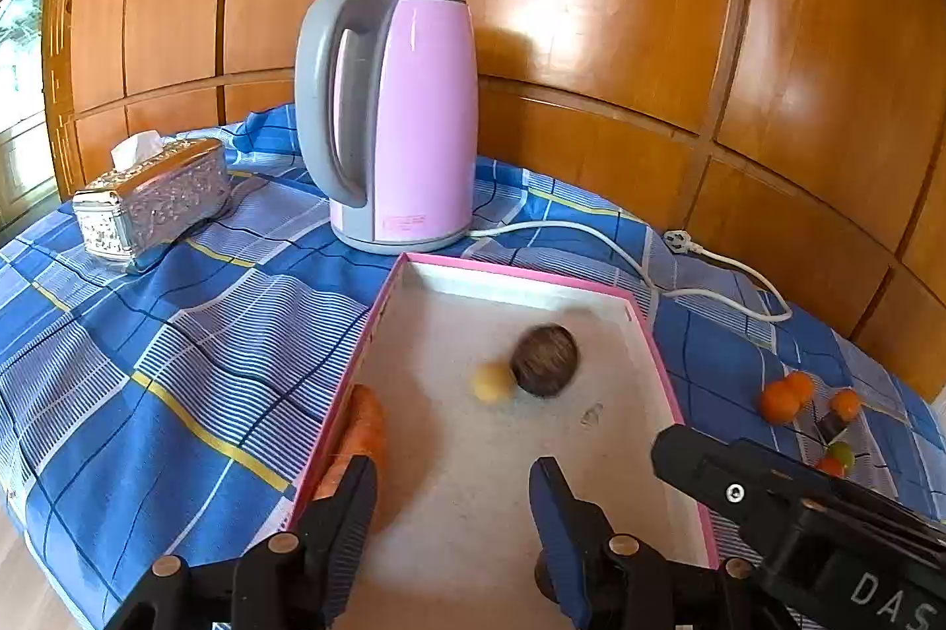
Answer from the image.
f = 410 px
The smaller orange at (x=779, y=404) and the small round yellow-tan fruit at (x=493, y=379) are 0.245 meters apart.
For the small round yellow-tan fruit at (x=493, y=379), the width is 0.025 meters.
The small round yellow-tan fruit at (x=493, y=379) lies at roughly 0.235 meters from the camera.
